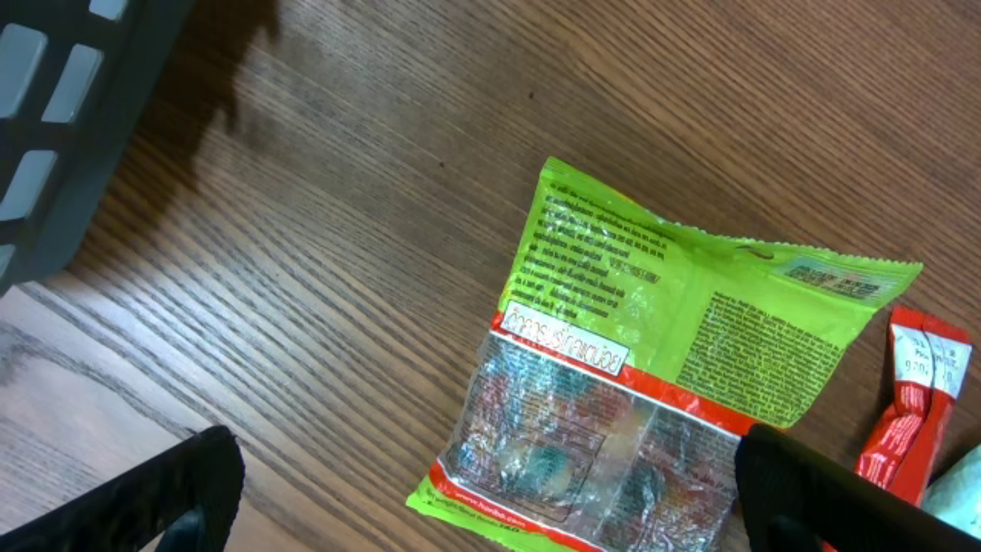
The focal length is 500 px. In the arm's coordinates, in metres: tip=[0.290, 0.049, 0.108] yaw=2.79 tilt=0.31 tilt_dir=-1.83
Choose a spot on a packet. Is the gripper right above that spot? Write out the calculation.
Packet: at (669, 338)
Spot straight below the gripper: (498, 324)
Gap right in the image ≈ 0.065 m
Gap up in the image ≈ -0.002 m
Image right, in the arm's axes = (cos(yaw), sin(yaw)) = (cos(2.79), sin(2.79)) = (-0.939, 0.344)
Image up, in the arm's axes = (-sin(yaw), cos(yaw)) = (-0.344, -0.939)
Move = gap right × image right + gap up × image up = 0.065 × (-0.939, 0.344) + (-0.002) × (-0.344, -0.939) = (-0.060, 0.024) m
Target = tip + move = (0.290, 0.049) + (-0.060, 0.024) = (0.230, 0.073) m
Length of the move = √((-0.060)² + 0.024²) = 0.065 m
Lined up (within 0.02 m)? 0.065 ≥ 0.02, so no
